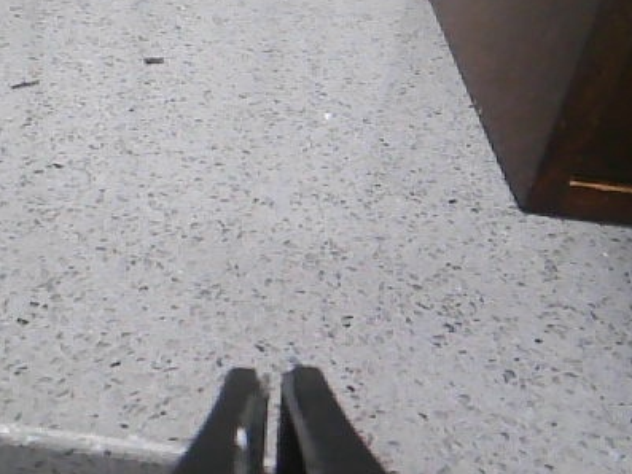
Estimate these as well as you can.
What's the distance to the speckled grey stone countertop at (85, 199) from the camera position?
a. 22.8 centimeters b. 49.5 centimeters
a

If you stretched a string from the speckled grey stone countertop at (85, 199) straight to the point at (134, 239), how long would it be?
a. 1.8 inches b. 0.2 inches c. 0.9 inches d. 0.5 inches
c

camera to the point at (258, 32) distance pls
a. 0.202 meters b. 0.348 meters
b

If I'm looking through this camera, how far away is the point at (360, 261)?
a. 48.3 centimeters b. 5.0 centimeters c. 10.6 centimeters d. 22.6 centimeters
d

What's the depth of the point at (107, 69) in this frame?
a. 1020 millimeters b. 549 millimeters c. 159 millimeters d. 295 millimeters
d

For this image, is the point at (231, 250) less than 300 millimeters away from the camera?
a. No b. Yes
b

